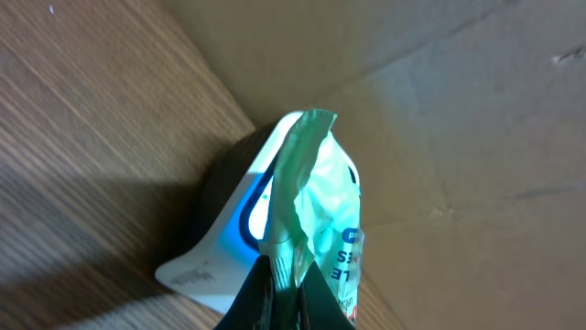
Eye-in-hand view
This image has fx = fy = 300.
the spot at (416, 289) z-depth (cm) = 34
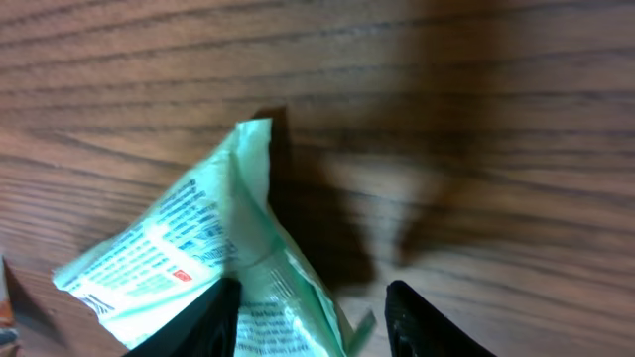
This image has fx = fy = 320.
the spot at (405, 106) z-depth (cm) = 8
